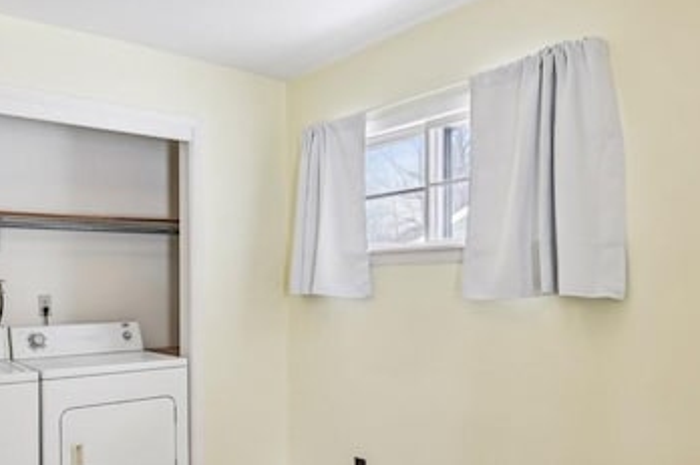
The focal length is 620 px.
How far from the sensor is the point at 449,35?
2.89 meters

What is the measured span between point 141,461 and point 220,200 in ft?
4.65

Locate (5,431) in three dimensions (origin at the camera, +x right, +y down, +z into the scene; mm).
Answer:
(-1453, 839, 2353)

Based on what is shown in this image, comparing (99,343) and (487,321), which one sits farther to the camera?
(99,343)

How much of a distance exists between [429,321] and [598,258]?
0.81 meters

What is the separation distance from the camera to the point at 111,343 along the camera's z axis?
3.19 meters

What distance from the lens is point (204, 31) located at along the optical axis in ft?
9.61

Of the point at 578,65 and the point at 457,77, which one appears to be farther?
the point at 457,77

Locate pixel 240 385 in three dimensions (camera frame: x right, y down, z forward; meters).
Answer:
(-0.61, 0.85, 3.32)

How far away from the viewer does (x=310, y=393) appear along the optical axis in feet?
11.2

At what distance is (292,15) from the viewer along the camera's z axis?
2817 millimetres

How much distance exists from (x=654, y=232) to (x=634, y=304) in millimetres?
244

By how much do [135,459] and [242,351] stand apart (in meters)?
0.83

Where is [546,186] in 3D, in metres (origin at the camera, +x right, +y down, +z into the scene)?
(0.67, -0.15, 2.39)

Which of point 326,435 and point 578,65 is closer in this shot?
point 578,65

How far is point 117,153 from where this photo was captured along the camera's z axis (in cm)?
345

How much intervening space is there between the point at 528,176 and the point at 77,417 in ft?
7.00

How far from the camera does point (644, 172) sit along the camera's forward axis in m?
2.27

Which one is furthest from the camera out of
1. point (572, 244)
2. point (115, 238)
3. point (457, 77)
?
point (115, 238)

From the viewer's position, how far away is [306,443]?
3.41 metres

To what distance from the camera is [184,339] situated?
10.4ft

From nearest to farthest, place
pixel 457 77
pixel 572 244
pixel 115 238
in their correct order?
pixel 572 244
pixel 457 77
pixel 115 238

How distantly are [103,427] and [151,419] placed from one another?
256 mm
